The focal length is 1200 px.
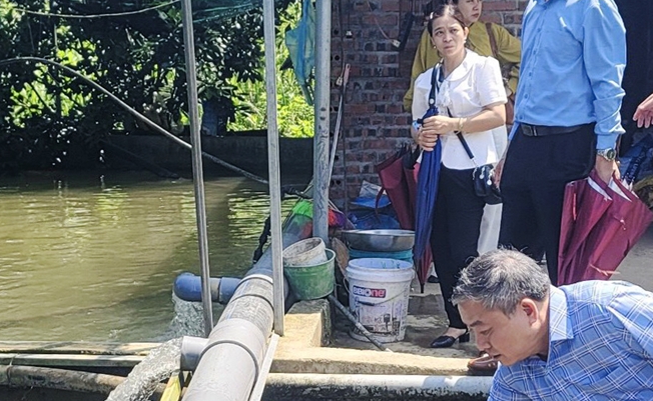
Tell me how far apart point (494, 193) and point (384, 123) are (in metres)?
2.66

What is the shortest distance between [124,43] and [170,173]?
6.79 feet

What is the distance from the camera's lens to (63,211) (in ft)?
43.8

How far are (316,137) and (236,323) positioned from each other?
1.91 m

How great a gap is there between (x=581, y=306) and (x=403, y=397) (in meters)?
2.19

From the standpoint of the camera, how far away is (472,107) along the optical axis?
5.91 metres

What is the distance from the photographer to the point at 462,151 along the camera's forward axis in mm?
6006

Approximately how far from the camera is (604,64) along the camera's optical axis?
5250 mm

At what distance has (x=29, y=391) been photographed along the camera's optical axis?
5.86 meters

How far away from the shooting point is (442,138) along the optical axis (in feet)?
19.8

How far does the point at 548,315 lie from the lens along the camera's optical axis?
3.35 m

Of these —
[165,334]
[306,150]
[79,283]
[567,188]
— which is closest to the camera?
[567,188]

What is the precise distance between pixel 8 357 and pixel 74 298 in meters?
2.80

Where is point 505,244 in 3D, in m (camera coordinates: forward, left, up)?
(5.75, -0.85, -0.21)

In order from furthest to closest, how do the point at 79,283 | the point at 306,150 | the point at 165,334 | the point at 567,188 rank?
the point at 306,150 > the point at 79,283 > the point at 165,334 > the point at 567,188

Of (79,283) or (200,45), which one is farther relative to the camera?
(200,45)

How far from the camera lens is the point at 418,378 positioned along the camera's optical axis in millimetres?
5410

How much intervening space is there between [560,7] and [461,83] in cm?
74

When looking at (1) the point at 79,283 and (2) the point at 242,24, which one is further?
(2) the point at 242,24

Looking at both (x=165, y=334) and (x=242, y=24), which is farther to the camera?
(x=242, y=24)

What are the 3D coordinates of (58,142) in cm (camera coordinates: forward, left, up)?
(1727, 382, 82)

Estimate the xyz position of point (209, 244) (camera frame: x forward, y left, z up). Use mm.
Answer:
(10883, 1056, -401)

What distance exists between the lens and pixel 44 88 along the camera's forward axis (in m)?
18.2
